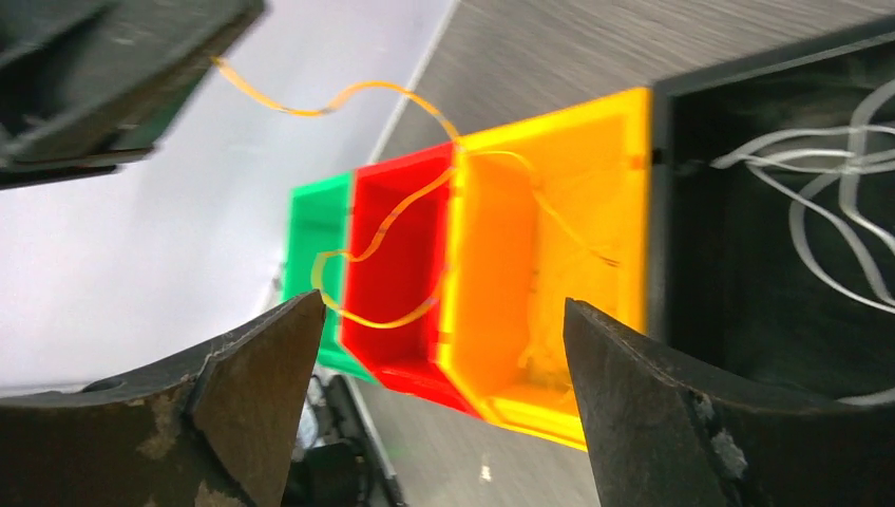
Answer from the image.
Q: left or right of the gripper, the yellow bin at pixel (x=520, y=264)?
A: Right.
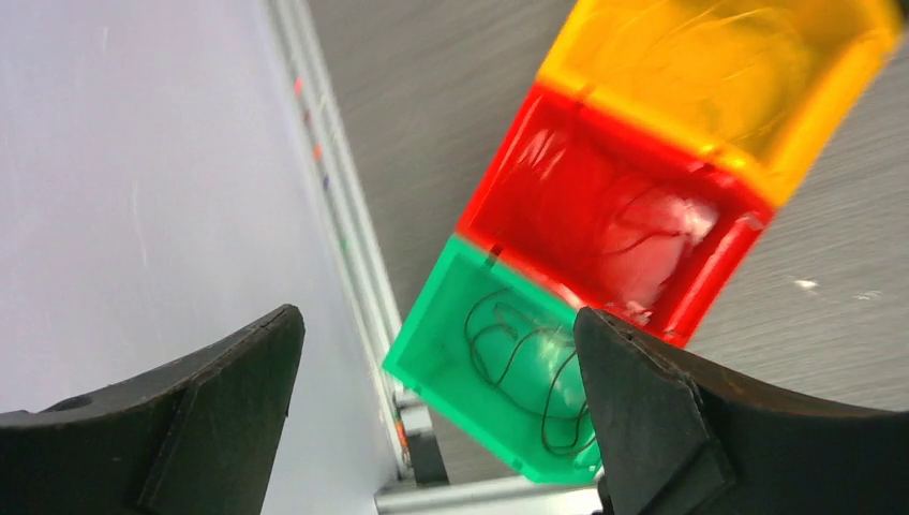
Q: left or right of the gripper, the yellow bin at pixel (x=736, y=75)?
A: Right.
